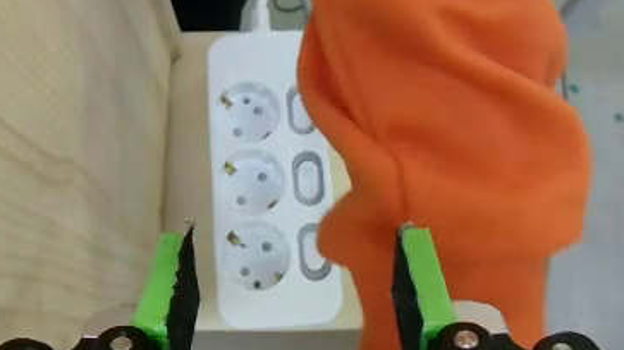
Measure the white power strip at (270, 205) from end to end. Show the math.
Actual size ≈ 17.7 cm
Endpoints: (255, 33), (282, 327)
Size in the image = sqrt((282 - 255)^2 + (327 - 33)^2) = 295 px
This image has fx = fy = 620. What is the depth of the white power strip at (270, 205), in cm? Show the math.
Distance from the camera = focal length * actual size / size in the image = 620 * 17.7 / 295 = 37.2 cm
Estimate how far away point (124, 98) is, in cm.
29.0
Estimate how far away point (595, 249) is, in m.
1.289
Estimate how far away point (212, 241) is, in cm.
36.8
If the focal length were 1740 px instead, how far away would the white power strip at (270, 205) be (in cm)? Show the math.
Distance from the camera = focal length * actual size / size in the image = 1740 * 17.7 / 295 = 104.4 cm
